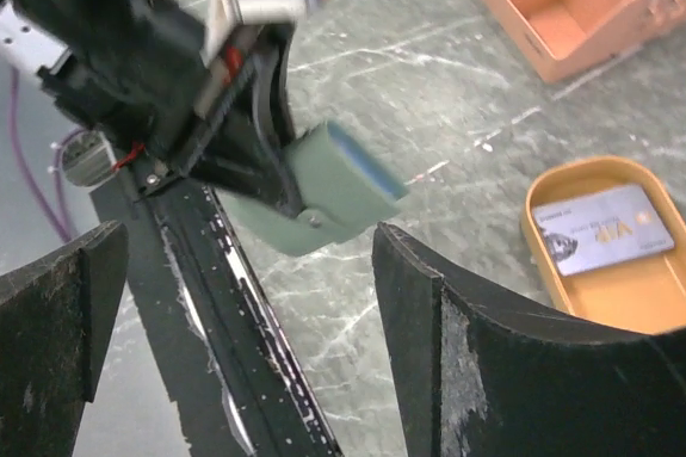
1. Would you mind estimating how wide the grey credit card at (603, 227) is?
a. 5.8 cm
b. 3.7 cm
a. 5.8 cm
